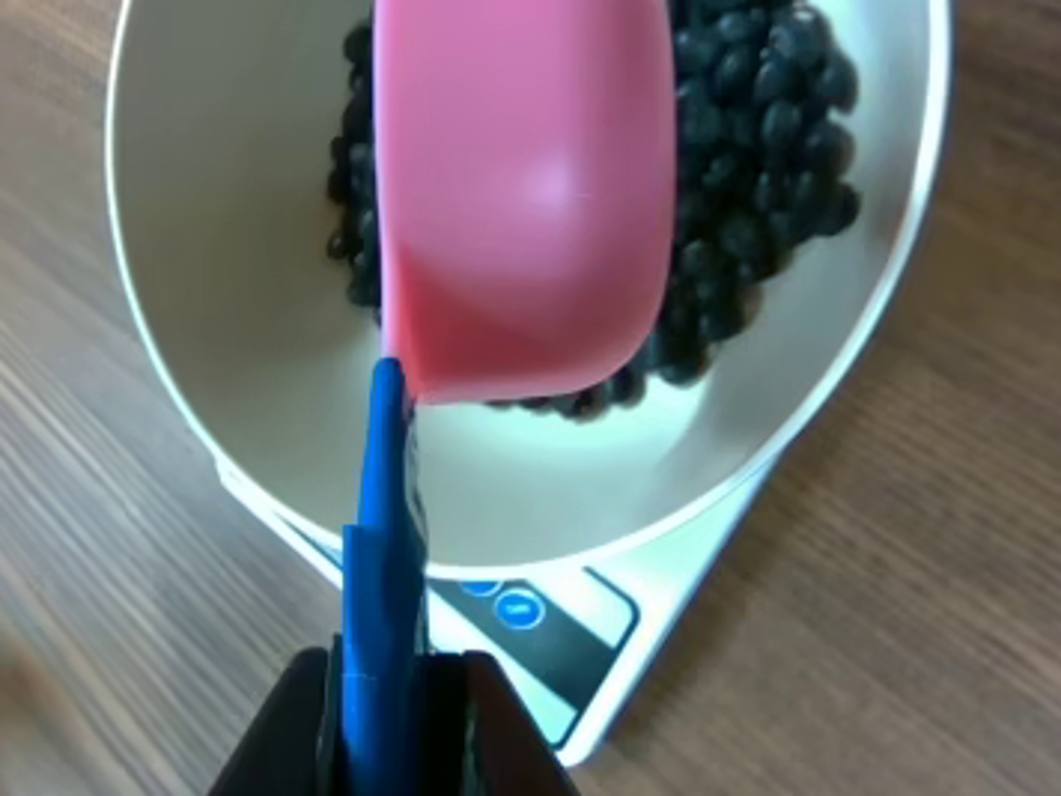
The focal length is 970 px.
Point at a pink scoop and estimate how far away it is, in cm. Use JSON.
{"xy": [520, 43], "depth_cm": 12.0}
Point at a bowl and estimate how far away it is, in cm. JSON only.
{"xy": [546, 490], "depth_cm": 20.1}
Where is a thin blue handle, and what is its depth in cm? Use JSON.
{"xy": [388, 535], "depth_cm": 7.9}
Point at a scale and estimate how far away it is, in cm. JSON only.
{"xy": [573, 624], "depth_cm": 25.1}
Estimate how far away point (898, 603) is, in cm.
22.7
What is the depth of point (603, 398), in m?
0.221
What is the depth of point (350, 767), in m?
0.073
